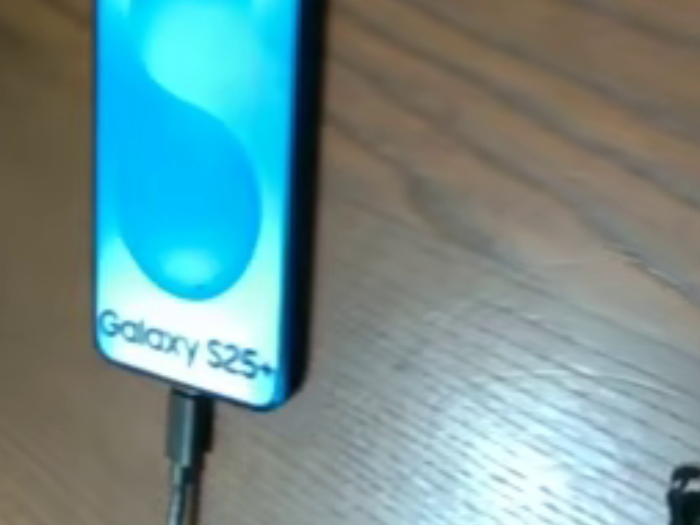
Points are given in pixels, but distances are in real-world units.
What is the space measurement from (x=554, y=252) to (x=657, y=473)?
0.183 ft

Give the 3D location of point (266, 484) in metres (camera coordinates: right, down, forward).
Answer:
(-0.025, 0.066, 0.267)

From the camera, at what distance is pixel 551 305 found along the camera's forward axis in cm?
21.3

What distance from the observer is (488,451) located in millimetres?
228

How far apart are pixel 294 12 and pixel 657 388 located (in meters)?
0.125

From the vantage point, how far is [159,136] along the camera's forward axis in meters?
0.255

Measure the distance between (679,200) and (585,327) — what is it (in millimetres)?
36

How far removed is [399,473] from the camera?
24.3cm

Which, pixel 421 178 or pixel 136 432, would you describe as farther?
pixel 136 432

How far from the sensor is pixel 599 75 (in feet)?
0.655

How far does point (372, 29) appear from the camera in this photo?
8.87 inches

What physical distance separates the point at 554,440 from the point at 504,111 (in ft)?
0.262

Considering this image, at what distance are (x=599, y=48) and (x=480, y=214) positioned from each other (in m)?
0.047

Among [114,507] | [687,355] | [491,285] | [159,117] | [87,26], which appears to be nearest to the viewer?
[687,355]

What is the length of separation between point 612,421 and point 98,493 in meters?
0.182

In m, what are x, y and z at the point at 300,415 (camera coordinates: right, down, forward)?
(-0.014, 0.044, 0.257)

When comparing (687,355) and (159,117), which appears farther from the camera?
(159,117)

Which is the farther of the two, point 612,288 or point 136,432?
point 136,432

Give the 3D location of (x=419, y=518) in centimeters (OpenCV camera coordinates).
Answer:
(1.9, 6.9, 24.2)

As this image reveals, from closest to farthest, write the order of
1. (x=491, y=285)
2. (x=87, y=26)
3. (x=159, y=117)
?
(x=491, y=285) < (x=159, y=117) < (x=87, y=26)

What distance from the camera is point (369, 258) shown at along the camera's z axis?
237 millimetres

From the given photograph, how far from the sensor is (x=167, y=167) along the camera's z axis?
256 mm

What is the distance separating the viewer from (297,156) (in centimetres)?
23.5
